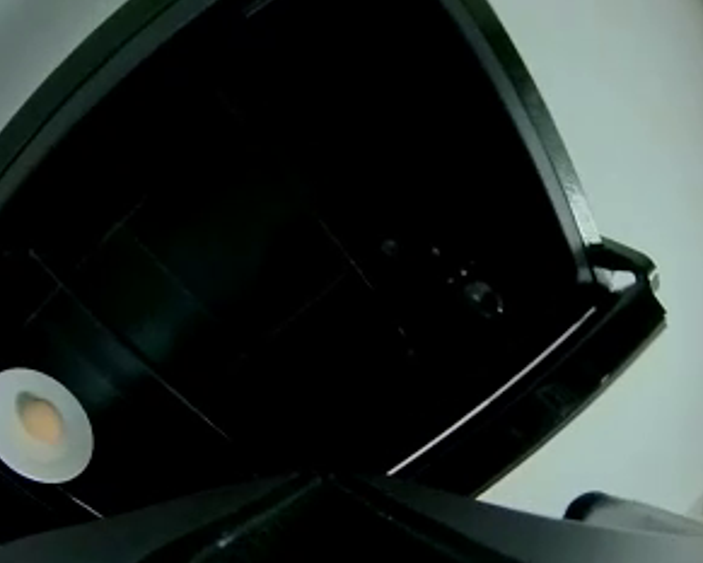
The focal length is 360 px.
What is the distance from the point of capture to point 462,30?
20.6cm

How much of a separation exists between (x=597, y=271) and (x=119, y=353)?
0.642 m

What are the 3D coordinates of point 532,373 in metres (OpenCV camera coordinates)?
(0.140, 0.069, 0.263)

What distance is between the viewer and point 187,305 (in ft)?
1.708

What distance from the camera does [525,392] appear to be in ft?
0.843

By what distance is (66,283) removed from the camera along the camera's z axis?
0.462m

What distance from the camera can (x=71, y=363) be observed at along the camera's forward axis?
0.499m

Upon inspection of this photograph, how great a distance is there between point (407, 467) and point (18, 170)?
34.5 cm

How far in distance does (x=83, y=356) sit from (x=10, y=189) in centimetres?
43.7

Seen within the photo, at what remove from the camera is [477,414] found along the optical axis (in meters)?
0.266

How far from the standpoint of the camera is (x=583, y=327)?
10.32 inches

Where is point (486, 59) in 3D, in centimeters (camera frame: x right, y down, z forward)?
(9.0, -14.6, 21.5)

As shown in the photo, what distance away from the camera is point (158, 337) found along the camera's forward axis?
0.525m

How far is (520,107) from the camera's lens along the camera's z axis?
9.02 inches

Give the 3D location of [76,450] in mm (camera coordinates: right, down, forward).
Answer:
(-341, 210, 356)

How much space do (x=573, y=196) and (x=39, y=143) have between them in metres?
0.370

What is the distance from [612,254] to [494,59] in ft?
0.613
